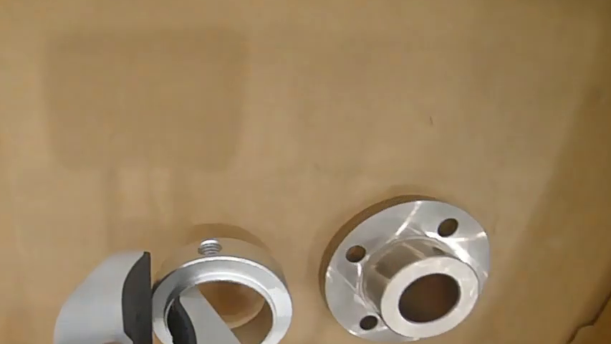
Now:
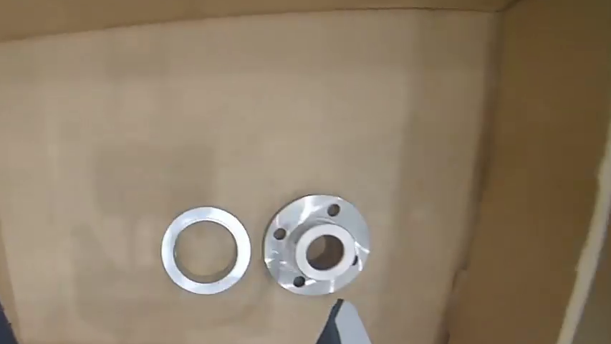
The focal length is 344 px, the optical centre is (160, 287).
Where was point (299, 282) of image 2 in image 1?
[368, 324]
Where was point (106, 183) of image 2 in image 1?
[88, 143]
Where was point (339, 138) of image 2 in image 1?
[478, 109]
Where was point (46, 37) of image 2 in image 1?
out of view
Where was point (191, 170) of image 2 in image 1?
[227, 135]
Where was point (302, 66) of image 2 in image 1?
out of view
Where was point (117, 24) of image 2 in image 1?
out of view
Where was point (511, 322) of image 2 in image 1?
out of view
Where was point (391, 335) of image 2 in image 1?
out of view
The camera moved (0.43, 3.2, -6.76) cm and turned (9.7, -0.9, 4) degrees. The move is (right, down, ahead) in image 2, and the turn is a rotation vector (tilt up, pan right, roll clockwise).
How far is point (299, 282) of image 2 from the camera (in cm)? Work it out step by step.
Same point in image 1: (368, 324)
Lens distortion: small
With the camera's turn undone = (368, 324) rotated by (-9.7, 0.9, -4) degrees = (386, 370)
Parallax in y = 370 - 282 = 88 px
Pixels from centre = 370 - 287 = 83 px
Depth = (focal length * move down - pixels from centre * move ahead) / parallax = (344 * 3.2 - 83 * (-6.76)) / 88 = (1100.8 - (-561.08)) / 88 = 1661.88 / 88 = 18.9 cm
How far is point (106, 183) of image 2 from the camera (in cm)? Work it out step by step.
Same point in image 1: (88, 143)
Lens distortion: small
With the camera's turn undone = (88, 143) rotated by (-9.7, 0.9, -4) degrees = (90, 213)
Parallax in y = 213 - 183 = 30 px
Pixels from centre = 213 - 287 = -74 px
Depth = (focal length * move down - pixels from centre * move ahead) / parallax = (344 * 3.2 - (-74) * (-6.76)) / 30 = (1100.8 - 500.24) / 30 = 600.56 / 30 = 20.0 cm
